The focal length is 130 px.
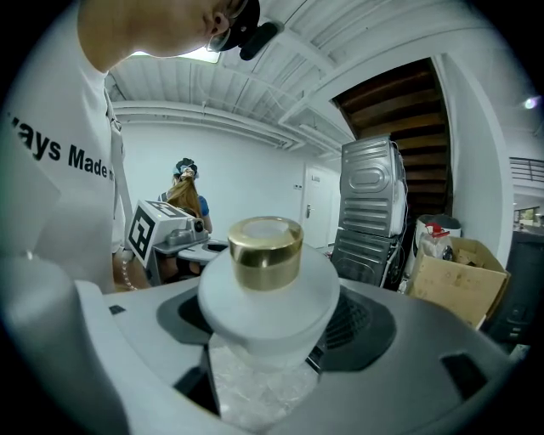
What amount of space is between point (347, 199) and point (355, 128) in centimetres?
120.8

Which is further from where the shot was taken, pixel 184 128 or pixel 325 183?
pixel 325 183

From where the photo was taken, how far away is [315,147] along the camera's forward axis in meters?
2.716

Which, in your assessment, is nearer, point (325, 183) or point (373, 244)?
point (373, 244)

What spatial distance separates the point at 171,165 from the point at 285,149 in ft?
6.810

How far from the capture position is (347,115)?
4.371 feet

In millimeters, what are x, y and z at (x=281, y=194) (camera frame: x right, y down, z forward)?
(181, -422, 2542)

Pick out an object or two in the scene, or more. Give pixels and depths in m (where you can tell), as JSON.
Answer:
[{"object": "metal appliance", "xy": [370, 212], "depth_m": 0.921}, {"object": "bottle", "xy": [265, 285]}]

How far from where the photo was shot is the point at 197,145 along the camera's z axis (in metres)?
1.707

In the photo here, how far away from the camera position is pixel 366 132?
1.356 meters

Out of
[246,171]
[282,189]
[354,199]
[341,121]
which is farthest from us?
[282,189]

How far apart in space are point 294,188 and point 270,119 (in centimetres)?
141.2

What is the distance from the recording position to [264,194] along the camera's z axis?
7.751 feet

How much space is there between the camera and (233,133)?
1.945 metres

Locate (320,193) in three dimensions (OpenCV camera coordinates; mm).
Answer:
(1207, -574, 3099)

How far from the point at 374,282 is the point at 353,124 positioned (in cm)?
187.3

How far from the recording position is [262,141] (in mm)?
2222

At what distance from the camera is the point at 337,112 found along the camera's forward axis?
135.1cm
